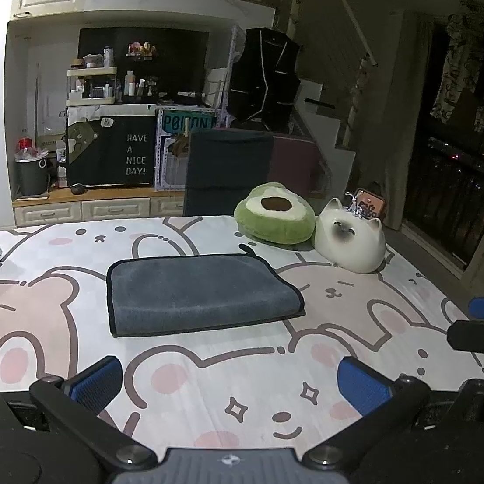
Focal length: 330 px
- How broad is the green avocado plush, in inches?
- My estimate is 6.7 inches.
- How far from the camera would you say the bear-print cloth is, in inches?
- Roughly 16.0 inches from the viewpoint.
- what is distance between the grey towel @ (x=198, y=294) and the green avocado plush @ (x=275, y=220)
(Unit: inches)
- Roughly 9.9 inches in a straight line.
